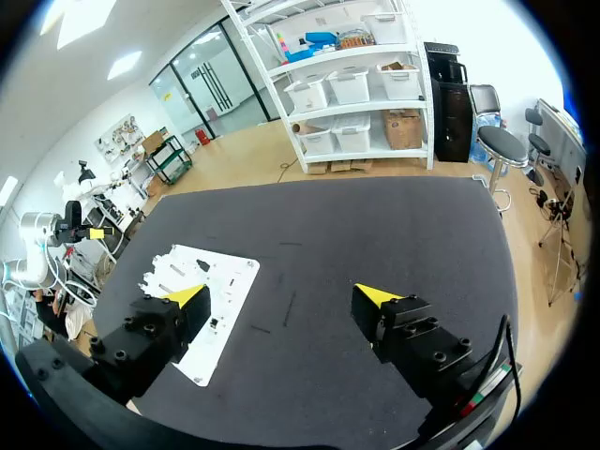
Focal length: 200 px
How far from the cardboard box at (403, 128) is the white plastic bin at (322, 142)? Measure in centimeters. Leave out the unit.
62.5
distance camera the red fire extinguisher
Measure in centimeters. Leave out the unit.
316.0
